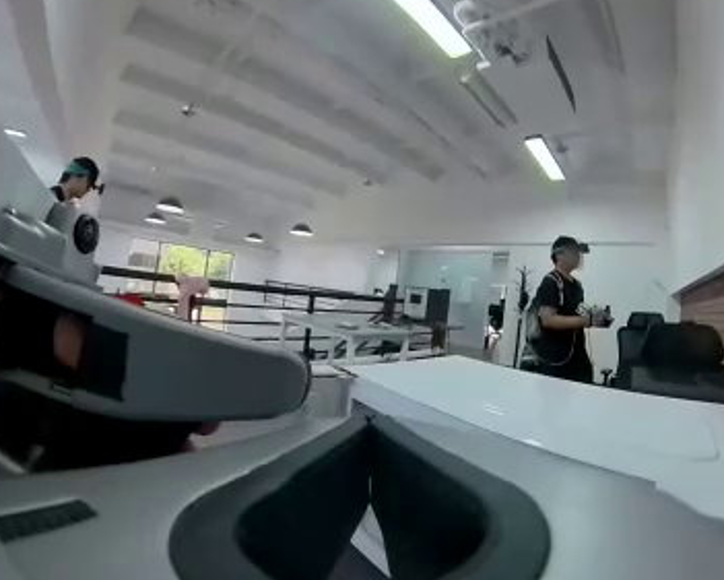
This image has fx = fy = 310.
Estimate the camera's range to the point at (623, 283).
Roughly 11.8 feet.

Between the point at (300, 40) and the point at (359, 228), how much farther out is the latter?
by 10.5 feet

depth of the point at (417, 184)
18.1 feet.

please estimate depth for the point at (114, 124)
The point at (114, 124) sits about 12.7 feet away.

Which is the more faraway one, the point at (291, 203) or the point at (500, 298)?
The point at (291, 203) is deeper.

